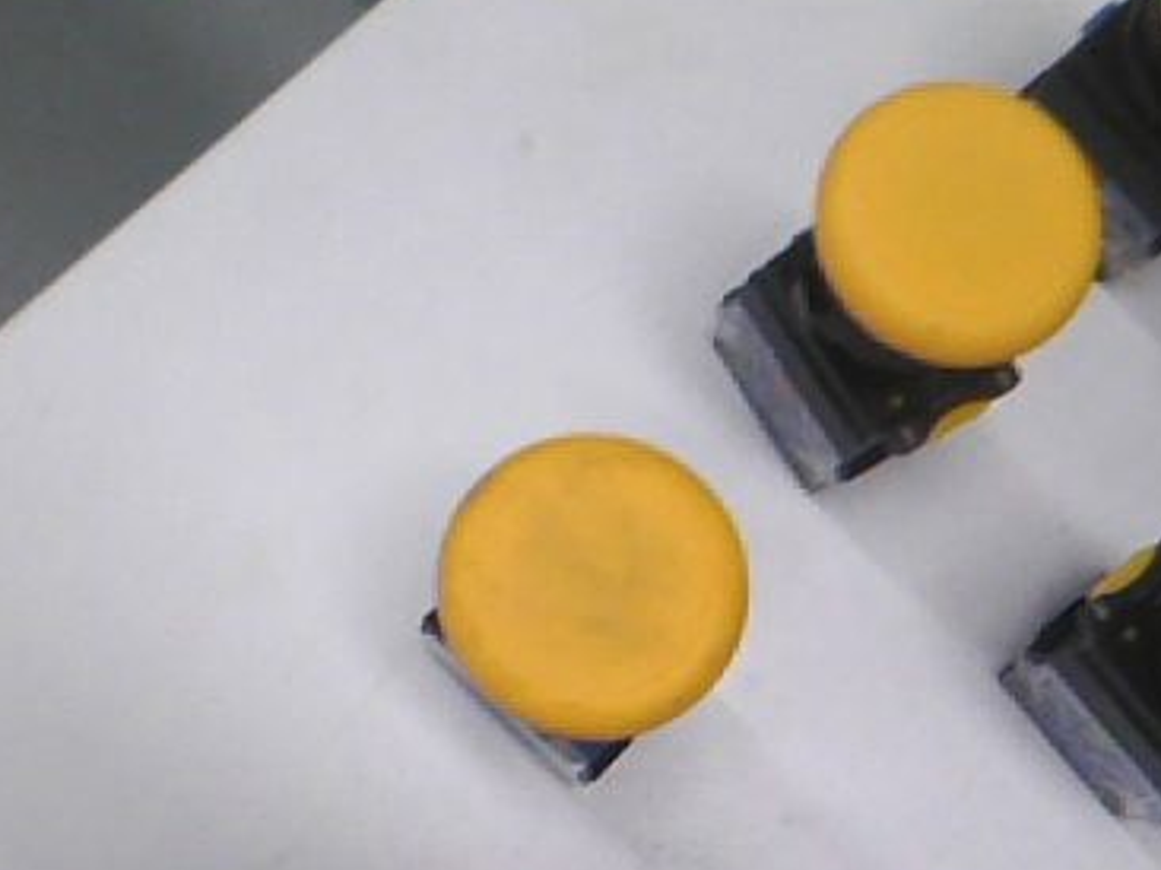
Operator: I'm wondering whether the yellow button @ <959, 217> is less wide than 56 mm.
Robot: yep
